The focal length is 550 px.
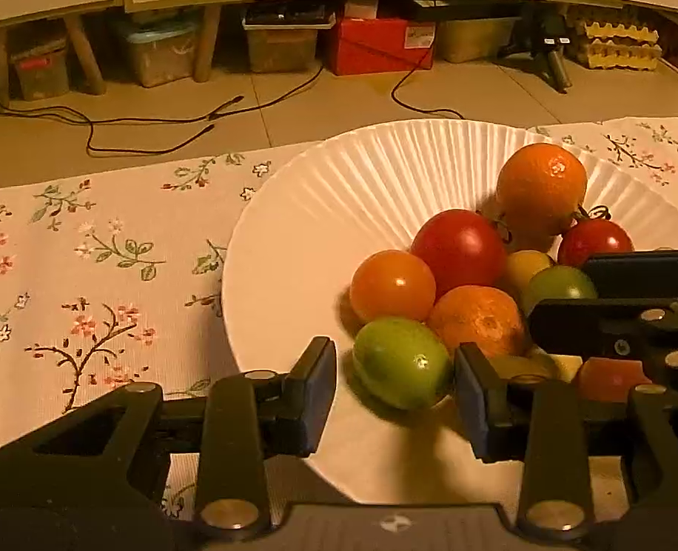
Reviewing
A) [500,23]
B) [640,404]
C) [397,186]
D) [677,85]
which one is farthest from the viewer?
[677,85]

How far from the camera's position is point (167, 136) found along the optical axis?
92.0 cm

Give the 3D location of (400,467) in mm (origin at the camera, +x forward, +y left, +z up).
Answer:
(149, -16, -54)

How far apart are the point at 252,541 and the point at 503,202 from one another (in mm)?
194

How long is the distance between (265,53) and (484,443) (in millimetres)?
1092

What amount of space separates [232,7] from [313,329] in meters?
1.010

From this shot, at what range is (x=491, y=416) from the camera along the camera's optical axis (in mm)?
102

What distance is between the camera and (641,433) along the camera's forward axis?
7.7 centimetres

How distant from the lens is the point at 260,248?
0.649 ft

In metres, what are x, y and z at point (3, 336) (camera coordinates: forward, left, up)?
(0.205, 0.145, -0.029)

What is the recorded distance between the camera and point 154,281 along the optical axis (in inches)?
9.19

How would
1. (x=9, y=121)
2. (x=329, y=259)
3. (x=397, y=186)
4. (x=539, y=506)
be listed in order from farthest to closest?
(x=9, y=121)
(x=397, y=186)
(x=329, y=259)
(x=539, y=506)

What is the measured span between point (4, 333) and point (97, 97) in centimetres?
95.8

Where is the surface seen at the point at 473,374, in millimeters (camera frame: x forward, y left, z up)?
(121, -30, -23)

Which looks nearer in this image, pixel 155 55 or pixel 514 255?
pixel 514 255

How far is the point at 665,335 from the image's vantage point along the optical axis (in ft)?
0.398

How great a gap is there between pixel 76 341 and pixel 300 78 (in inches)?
38.52

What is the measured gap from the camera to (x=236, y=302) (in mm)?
174

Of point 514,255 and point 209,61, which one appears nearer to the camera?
point 514,255

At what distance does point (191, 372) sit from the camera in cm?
20.3

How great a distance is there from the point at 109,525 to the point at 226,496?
0.017 metres

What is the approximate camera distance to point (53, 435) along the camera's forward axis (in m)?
0.079
